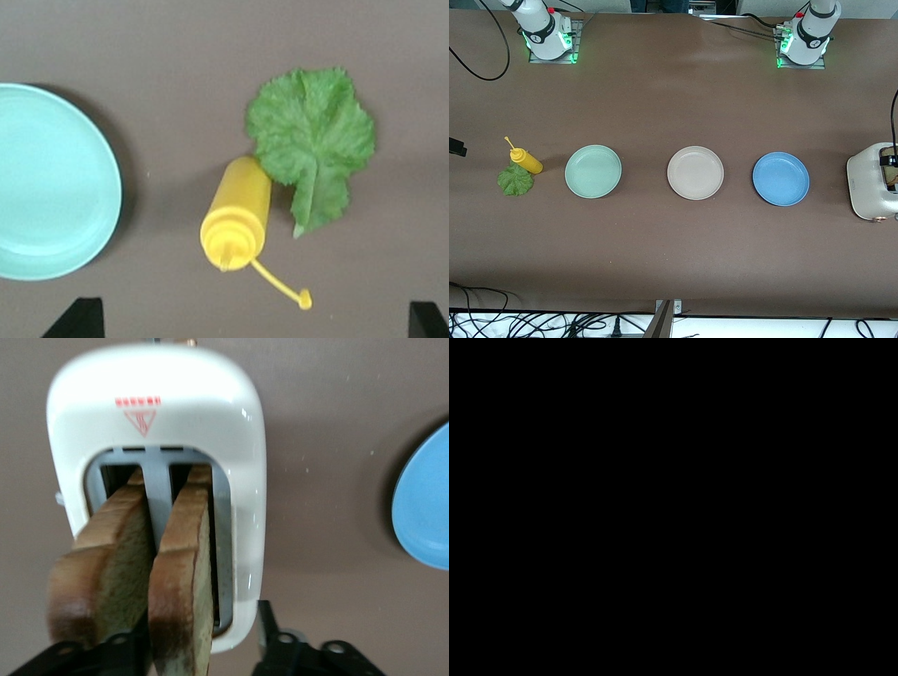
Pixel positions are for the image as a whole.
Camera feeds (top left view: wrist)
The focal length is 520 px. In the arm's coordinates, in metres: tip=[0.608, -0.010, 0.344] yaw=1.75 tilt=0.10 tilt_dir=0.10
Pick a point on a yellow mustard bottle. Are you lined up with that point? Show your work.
Yellow mustard bottle: pixel (236, 213)
Spot straight below the gripper: (282, 112)
Error right in the picture ~ -0.032 m
Error up in the picture ~ -0.051 m
Picture right, in the arm's axes = (cos(yaw), sin(yaw)) = (cos(1.75), sin(1.75)) = (-0.178, 0.984)
Picture up, in the arm's axes = (-sin(yaw), cos(yaw)) = (-0.984, -0.178)
Move = error right * picture right + error up * picture up = -0.032 * (-0.178, 0.984) + (-0.051) * (-0.984, -0.178) = (0.056, -0.022) m
Goal = tip + move = (0.608, -0.010) + (0.056, -0.022) = (0.664, -0.032) m
Length of the move = sqrt(0.056**2 + (-0.022)**2) = 0.060 m
Lined up (within 0.02 m)? 0.060 >= 0.02, so no
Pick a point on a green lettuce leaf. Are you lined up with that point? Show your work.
Green lettuce leaf: pixel (311, 136)
Spot straight below the gripper: (282, 112)
Error right in the picture ~ 0.027 m
Error up in the picture ~ -0.024 m
Picture right, in the arm's axes = (cos(yaw), sin(yaw)) = (cos(1.75), sin(1.75)) = (-0.178, 0.984)
Picture up, in the arm's axes = (-sin(yaw), cos(yaw)) = (-0.984, -0.178)
Move = error right * picture right + error up * picture up = 0.027 * (-0.178, 0.984) + (-0.024) * (-0.984, -0.178) = (0.019, 0.031) m
Goal = tip + move = (0.608, -0.010) + (0.019, 0.031) = (0.627, 0.021) m
Length of the move = sqrt(0.019**2 + 0.031**2) = 0.036 m
Lined up (within 0.02 m)? 0.036 >= 0.02, so no
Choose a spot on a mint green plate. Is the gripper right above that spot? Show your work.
Mint green plate: pixel (18, 181)
Spot straight below the gripper: (282, 112)
Error right in the picture ~ -0.262 m
Error up in the picture ~ -0.067 m
Picture right, in the arm's axes = (cos(yaw), sin(yaw)) = (cos(1.75), sin(1.75)) = (-0.178, 0.984)
Picture up, in the arm's axes = (-sin(yaw), cos(yaw)) = (-0.984, -0.178)
Move = error right * picture right + error up * picture up = -0.262 * (-0.178, 0.984) + (-0.067) * (-0.984, -0.178) = (0.113, -0.246) m
Goal = tip + move = (0.608, -0.010) + (0.113, -0.246) = (0.721, -0.256) m
Length of the move = sqrt(0.113**2 + (-0.246)**2) = 0.271 m
Lined up (within 0.02 m)? 0.271 >= 0.02, so no
